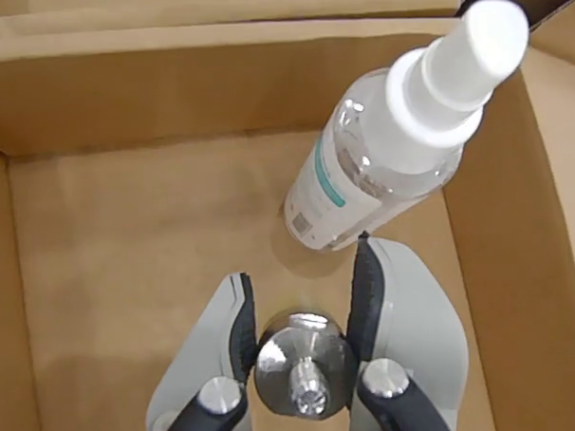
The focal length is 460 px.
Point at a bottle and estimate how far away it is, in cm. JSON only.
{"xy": [392, 142], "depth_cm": 11.8}
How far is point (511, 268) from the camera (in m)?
0.207
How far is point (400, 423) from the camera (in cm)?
8.2
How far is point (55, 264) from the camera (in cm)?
19.8
